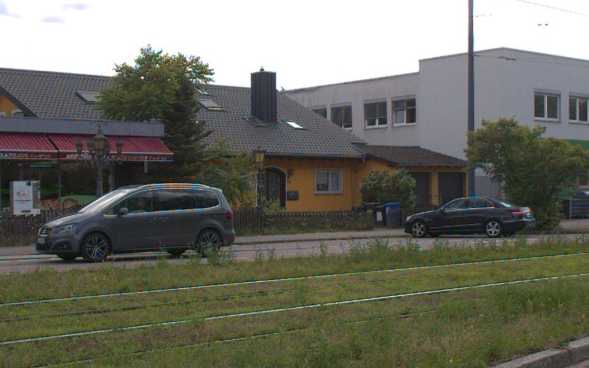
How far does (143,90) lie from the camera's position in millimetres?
36823

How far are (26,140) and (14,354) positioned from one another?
25928mm

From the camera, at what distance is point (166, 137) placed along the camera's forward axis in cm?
3812

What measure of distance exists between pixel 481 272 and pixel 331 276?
2670 mm

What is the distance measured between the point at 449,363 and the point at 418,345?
117cm

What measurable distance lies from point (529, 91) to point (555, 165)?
17.3 metres

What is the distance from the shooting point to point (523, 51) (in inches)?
2170

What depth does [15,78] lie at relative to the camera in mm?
45378

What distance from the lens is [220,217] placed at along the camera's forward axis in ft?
74.7

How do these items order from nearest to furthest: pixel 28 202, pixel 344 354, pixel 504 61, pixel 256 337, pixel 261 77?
pixel 344 354
pixel 256 337
pixel 28 202
pixel 261 77
pixel 504 61

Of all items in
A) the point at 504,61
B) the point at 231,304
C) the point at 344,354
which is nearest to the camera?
the point at 344,354

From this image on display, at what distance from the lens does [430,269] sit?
698 inches

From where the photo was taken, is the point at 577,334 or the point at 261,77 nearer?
the point at 577,334

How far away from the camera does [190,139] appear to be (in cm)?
3823

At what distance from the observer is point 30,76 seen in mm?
46472

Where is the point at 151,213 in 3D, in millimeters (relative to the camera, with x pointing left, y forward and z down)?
(3320, 21613, 642)

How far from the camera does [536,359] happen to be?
7524 millimetres

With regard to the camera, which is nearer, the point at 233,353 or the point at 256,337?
the point at 233,353

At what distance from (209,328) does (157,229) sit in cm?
1164

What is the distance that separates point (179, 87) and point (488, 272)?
23.4 meters

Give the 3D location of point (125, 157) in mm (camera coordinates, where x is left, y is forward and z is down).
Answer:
(6358, 35037, -959)

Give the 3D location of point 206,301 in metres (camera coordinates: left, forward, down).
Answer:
(1.21, 12.83, 1.54)

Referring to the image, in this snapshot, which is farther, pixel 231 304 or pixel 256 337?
pixel 231 304
